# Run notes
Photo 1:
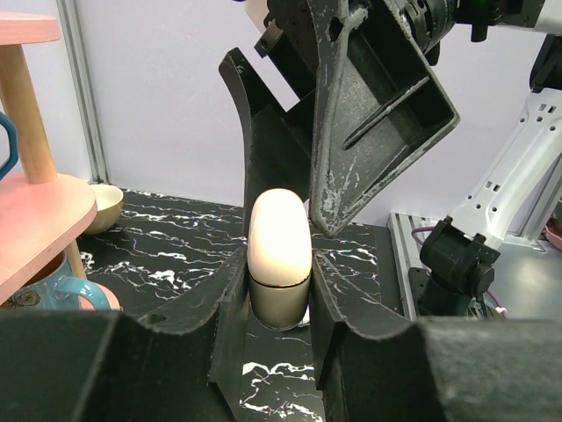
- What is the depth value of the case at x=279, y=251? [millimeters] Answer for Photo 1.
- about 111 mm
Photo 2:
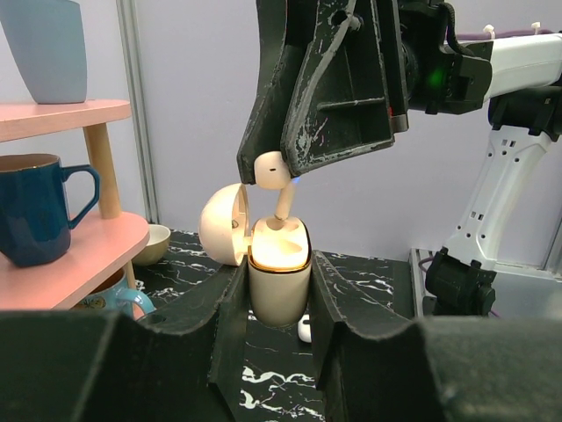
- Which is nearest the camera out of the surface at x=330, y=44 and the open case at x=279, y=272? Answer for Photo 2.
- the open case at x=279, y=272
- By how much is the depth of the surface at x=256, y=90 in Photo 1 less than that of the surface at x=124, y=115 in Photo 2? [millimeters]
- 184 mm
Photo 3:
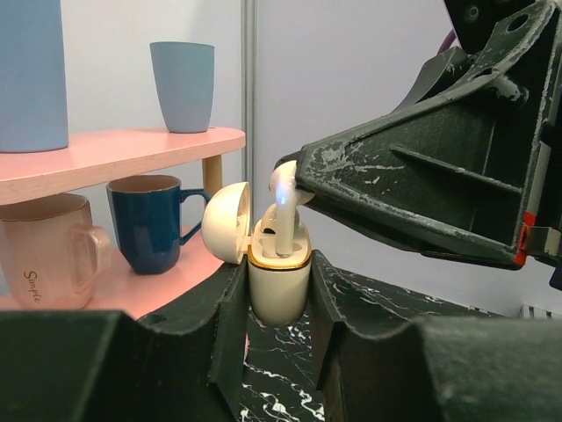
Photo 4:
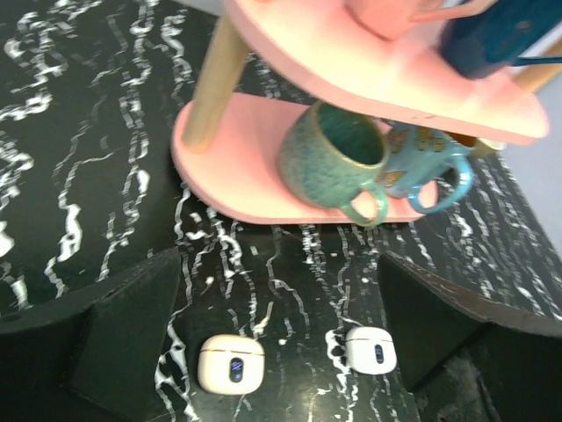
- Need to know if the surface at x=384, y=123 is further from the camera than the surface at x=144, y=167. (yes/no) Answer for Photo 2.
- no
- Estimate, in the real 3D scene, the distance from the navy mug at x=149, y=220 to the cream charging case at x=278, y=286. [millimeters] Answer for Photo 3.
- about 321 mm
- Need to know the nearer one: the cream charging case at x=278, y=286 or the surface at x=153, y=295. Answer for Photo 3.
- the cream charging case at x=278, y=286
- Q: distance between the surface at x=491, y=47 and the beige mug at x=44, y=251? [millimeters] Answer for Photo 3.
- about 355 mm
